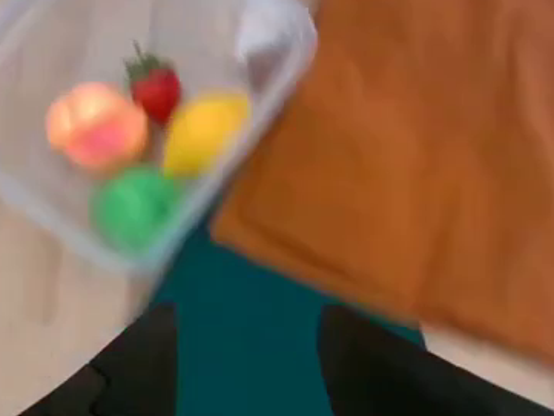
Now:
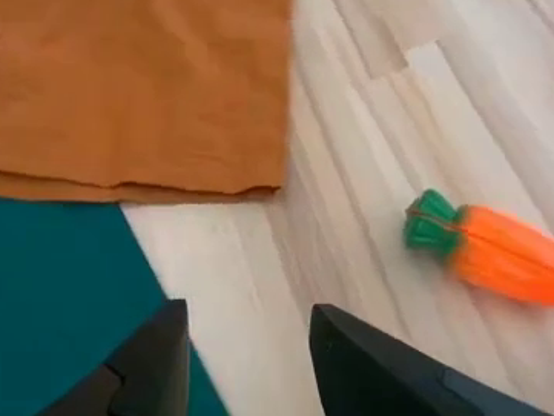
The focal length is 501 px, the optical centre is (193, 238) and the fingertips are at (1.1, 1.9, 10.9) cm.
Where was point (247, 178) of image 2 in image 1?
out of view
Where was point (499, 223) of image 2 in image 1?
out of view
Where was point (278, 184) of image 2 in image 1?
out of view
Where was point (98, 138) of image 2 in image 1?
[413, 238]
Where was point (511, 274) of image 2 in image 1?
out of view
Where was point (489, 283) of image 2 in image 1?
out of view
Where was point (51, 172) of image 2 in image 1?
[349, 263]
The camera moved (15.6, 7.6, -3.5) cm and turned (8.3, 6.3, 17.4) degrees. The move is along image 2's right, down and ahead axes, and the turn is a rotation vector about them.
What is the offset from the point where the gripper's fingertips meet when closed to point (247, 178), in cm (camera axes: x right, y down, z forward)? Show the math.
Same point in image 1: out of view, so can't triangulate
Depth ~ 30.1 cm
Right of the camera = (x - centre x) * depth / focal length = (247 - 193) * 30.1 / 501 = 3.2 cm
Down from the camera = (y - centre y) * depth / focal length = (178 - 238) * 30.1 / 501 = -3.6 cm
Offset = (right, down, depth) - fingertips = (3.2, -3.6, 30.1) - (1.1, 1.9, 10.9) = (2.1, -5.5, 19.2) cm
Is that point where the fingertips would close? no
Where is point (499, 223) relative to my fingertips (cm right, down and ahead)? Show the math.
Same point in image 1: out of view, so can't triangulate
Depth ~ 24.4 cm
Right of the camera = (x - centre x) * depth / focal length = (499 - 193) * 24.4 / 501 = 14.9 cm
Down from the camera = (y - centre y) * depth / focal length = (223 - 238) * 24.4 / 501 = -0.7 cm
Offset = (right, down, depth) - fingertips = (14.9, -0.7, 24.4) - (1.1, 1.9, 10.9) = (13.8, -2.6, 13.5) cm
Is that point where the fingertips would close? no
